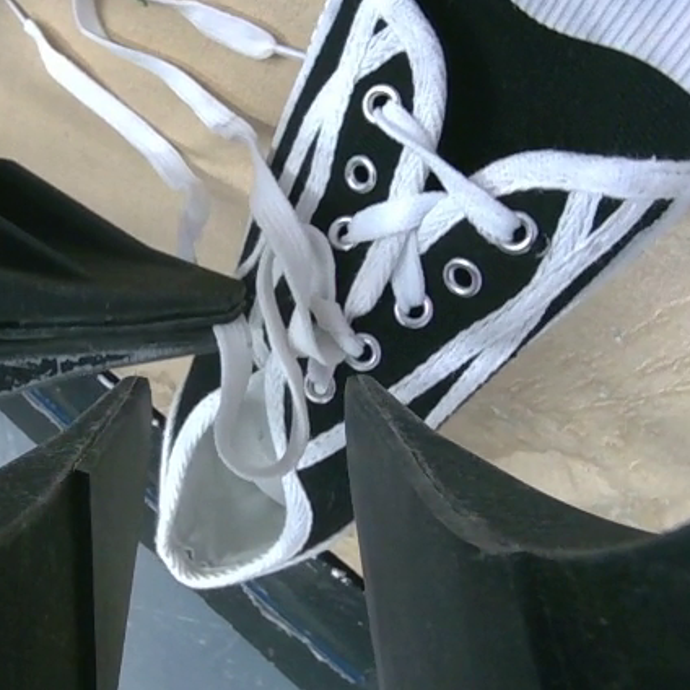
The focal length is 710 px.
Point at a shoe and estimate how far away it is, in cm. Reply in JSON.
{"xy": [558, 59], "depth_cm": 13.0}
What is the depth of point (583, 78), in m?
0.128
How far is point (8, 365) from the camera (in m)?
0.154
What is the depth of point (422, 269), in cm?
15.7
